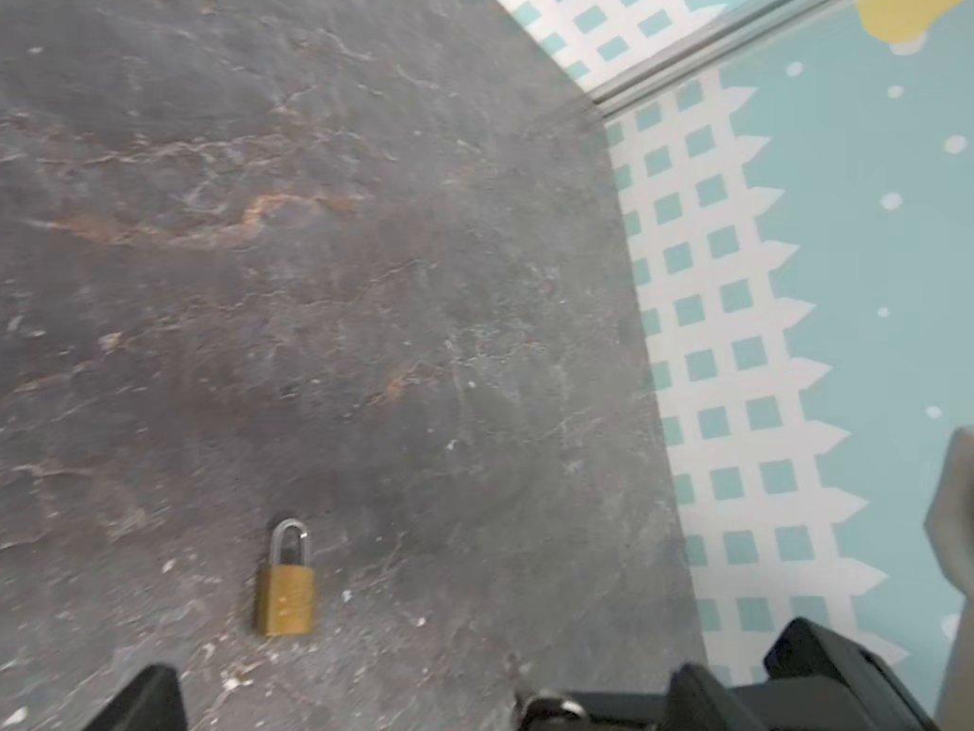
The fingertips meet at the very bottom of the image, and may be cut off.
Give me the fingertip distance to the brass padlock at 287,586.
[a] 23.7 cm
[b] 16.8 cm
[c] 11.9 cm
[b] 16.8 cm
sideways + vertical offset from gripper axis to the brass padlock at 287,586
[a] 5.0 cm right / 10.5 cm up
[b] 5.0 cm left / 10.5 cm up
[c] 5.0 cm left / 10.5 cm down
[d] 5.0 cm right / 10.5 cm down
[c] 5.0 cm left / 10.5 cm down
